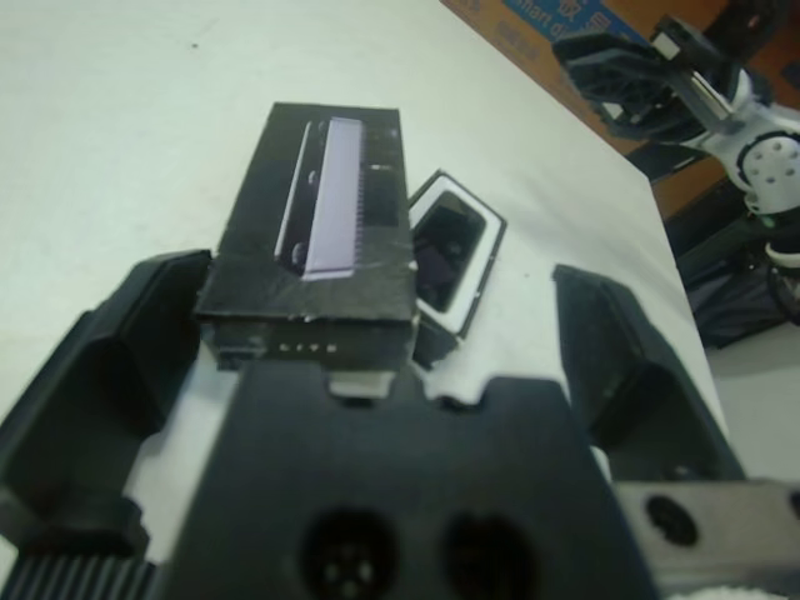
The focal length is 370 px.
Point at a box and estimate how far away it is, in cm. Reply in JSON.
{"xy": [309, 281], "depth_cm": 9.5}
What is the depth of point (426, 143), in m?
0.27
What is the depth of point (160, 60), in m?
0.18
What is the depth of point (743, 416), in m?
1.00
